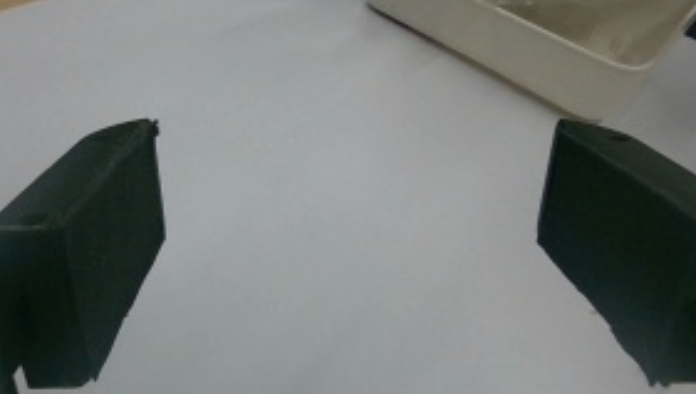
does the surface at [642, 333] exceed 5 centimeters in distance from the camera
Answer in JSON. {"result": true}
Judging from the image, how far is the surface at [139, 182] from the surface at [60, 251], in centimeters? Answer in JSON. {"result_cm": 2.5}
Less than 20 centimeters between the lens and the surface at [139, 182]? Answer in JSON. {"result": true}
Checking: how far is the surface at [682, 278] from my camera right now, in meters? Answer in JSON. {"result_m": 0.077}
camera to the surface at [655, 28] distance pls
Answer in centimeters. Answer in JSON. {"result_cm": 40.0}
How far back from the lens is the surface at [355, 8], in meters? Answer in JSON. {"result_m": 0.441}
